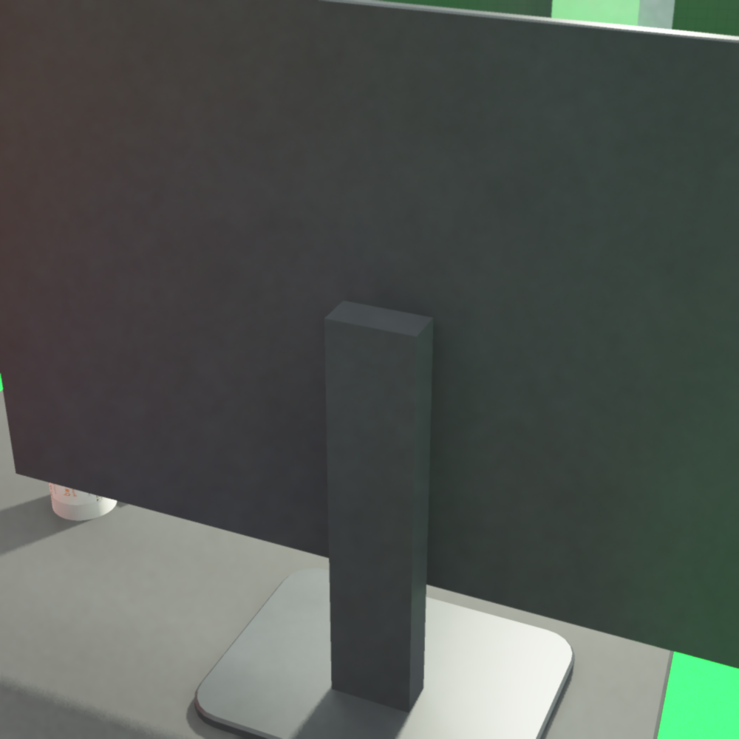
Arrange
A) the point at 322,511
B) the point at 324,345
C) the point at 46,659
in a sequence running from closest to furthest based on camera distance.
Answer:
the point at 324,345, the point at 322,511, the point at 46,659

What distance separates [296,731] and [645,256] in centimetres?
37.5

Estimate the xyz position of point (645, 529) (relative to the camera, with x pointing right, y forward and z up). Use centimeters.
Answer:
(15.4, 72.3, -9.0)

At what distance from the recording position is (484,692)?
0.842m

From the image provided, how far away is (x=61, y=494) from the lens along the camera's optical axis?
1.020 metres

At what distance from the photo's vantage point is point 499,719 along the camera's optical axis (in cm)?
82.1

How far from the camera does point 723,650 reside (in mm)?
738

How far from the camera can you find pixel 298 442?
0.799 metres

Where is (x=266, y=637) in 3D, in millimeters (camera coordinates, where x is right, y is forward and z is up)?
(-71, 890, -184)

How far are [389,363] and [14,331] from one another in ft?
0.939

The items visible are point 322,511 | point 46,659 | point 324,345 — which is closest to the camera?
point 324,345

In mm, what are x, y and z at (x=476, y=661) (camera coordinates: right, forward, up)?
(72, 868, -196)

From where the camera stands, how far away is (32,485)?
107.4cm

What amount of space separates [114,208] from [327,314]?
14.7 centimetres

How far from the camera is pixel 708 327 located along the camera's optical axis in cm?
65.5

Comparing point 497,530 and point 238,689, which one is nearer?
point 497,530

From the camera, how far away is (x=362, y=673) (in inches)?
32.57

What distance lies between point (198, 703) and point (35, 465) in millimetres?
206

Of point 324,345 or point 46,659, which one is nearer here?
point 324,345

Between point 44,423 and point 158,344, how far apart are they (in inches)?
5.02

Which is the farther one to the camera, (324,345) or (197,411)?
(197,411)

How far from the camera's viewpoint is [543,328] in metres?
0.693

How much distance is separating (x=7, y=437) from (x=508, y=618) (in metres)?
0.486
